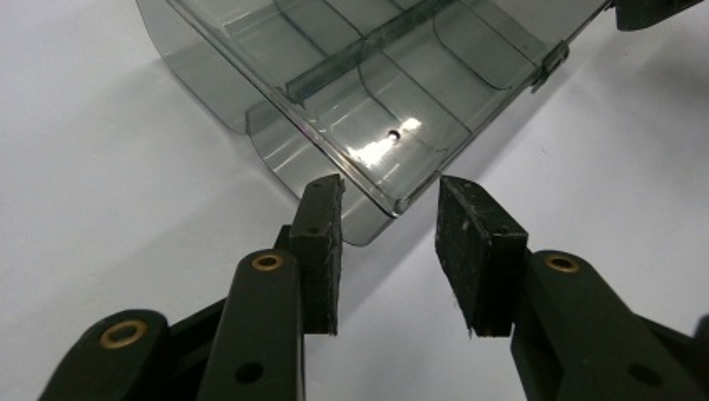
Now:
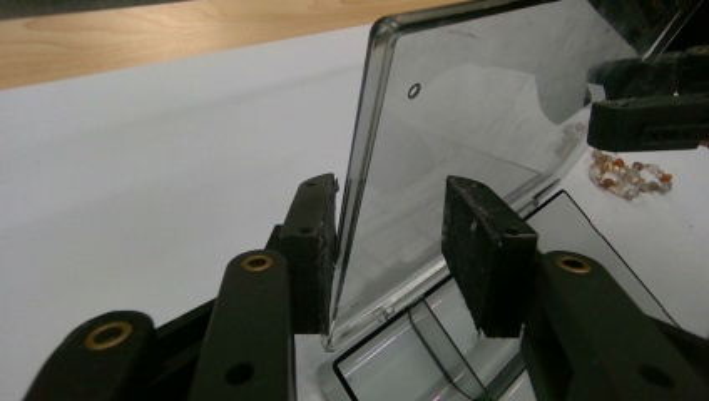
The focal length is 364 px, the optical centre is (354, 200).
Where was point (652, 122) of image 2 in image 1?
moved
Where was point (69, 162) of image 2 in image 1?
out of view
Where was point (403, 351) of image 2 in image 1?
[274, 40]
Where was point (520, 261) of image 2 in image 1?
on the gripper
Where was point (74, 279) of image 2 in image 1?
out of view
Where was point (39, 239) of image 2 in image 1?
out of view
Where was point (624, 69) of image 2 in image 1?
moved
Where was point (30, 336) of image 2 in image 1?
out of view
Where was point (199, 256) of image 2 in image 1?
out of view
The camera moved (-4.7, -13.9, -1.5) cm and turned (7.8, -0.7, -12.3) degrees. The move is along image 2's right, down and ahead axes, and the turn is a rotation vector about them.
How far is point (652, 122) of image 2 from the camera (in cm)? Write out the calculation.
Same point in image 1: it moved, so can't triangulate
Estimated depth ~ 15.4 cm
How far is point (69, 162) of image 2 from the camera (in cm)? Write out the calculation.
Same point in image 1: out of view, so can't triangulate
Estimated depth ~ 18.8 cm
